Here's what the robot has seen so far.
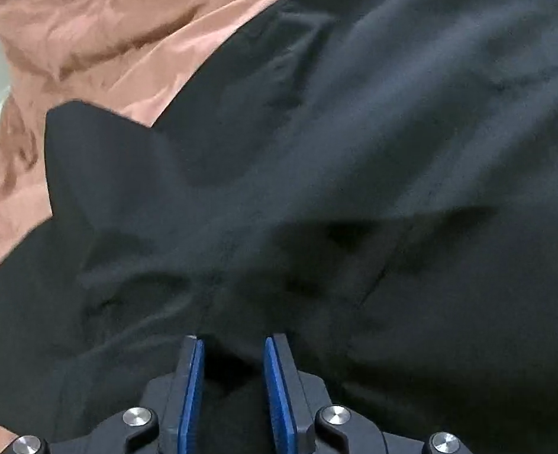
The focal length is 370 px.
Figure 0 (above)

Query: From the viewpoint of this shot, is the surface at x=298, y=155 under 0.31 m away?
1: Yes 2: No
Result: 1
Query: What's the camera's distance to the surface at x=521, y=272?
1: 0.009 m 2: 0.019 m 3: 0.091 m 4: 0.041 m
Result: 3
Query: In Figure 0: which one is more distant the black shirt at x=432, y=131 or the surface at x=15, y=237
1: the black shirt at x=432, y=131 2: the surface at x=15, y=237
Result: 2
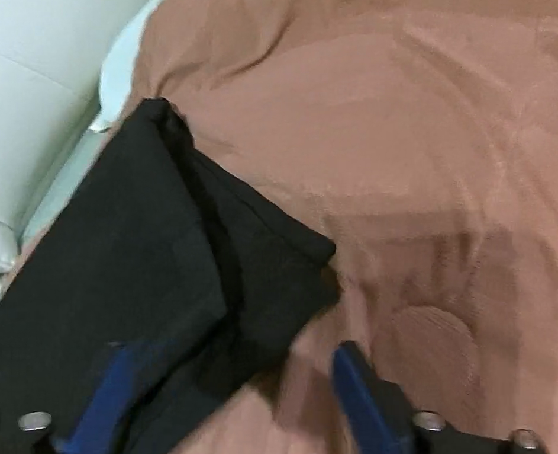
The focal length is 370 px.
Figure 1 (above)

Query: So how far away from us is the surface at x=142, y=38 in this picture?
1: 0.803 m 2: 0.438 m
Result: 2
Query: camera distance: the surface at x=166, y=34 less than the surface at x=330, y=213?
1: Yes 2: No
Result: 2
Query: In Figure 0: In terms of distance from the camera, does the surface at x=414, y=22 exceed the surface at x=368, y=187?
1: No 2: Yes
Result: 2
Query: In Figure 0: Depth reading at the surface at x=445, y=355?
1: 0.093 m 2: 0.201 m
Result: 1
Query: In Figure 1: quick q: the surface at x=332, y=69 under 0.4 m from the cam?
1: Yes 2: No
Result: 1
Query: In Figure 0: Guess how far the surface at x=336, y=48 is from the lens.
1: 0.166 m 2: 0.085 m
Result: 1
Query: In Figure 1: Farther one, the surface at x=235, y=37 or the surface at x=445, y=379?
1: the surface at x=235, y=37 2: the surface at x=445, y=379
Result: 1
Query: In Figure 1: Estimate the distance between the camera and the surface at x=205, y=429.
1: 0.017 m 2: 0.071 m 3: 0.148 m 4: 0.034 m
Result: 3
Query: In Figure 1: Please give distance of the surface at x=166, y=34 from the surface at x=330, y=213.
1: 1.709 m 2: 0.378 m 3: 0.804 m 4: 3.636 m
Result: 2
